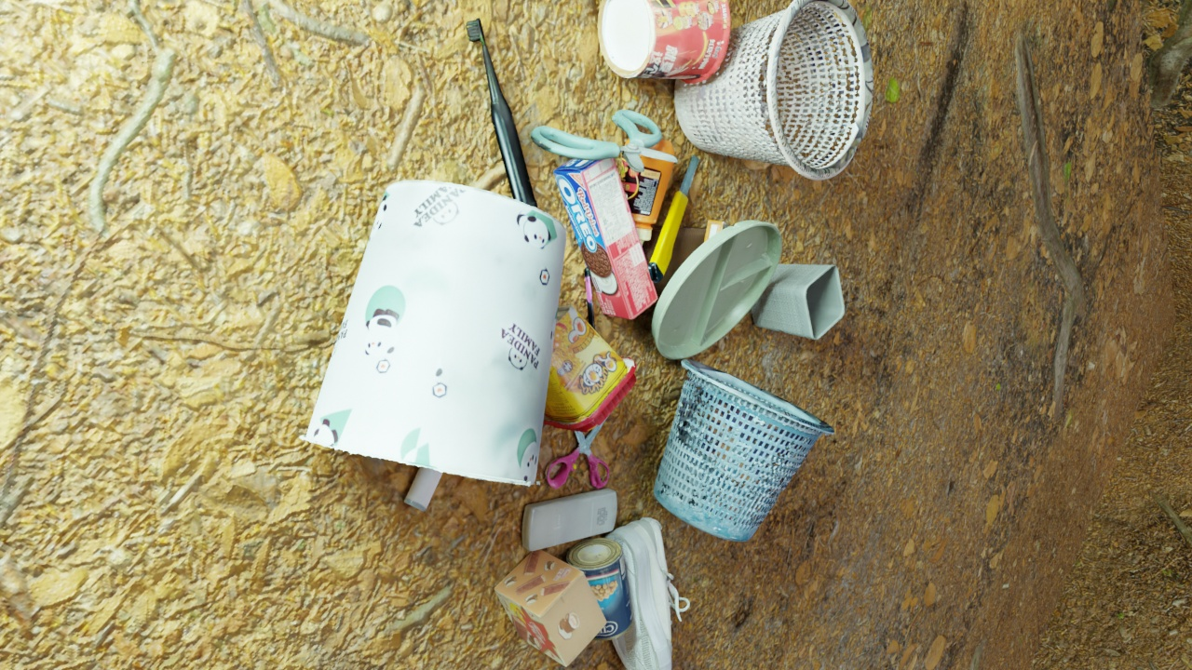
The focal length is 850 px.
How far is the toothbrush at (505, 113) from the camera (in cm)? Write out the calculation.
Edges: (475, 18), (525, 202)
Real size across the line of sight ≈ 21.1 cm
Size in pixels = √((525 - 475)² + (202 - 18)²) = 191 px
Distance from the camera = focal length · real size / size in pixels = 850 · 21.1 / 191 = 93.9 cm
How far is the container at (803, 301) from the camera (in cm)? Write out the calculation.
Edges: (751, 310), (845, 309)
Real size across the line of sight ≈ 14.3 cm
Size in pixels = √((845 - 751)² + (310 - 309)²) = 94 px
Distance from the camera = focal length · real size / size in pixels = 850 · 14.3 / 94 = 129.3 cm
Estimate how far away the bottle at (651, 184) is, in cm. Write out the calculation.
Edges: (621, 155), (645, 242)
Real size across the line of sight ≈ 11.5 cm
Size in pixels = √((645 - 621)² + (242 - 155)²) = 90 px
Distance from the camera = focal length · real size / size in pixels = 850 · 11.5 / 90 = 108.6 cm
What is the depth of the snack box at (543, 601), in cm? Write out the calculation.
Edges: (514, 568), (590, 641)
Real size across the line of sight ≈ 13.0 cm
Size in pixels = √((590 - 514)² + (641 - 568)²) = 105 px
Distance from the camera = focal length · real size / size in pixels = 850 · 13.0 / 105 = 105.2 cm
